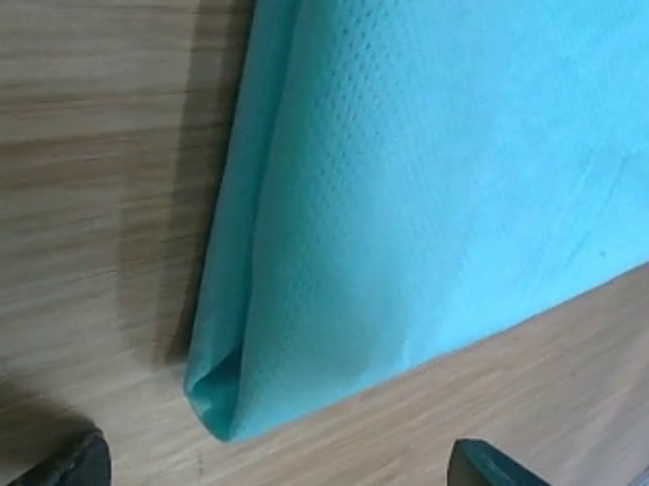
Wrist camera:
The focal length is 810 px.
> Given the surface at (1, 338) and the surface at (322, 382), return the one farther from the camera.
The surface at (322, 382)
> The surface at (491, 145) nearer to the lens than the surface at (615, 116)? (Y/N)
Y
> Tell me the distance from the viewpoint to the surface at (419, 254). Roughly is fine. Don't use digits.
One hundred fifty-five millimetres
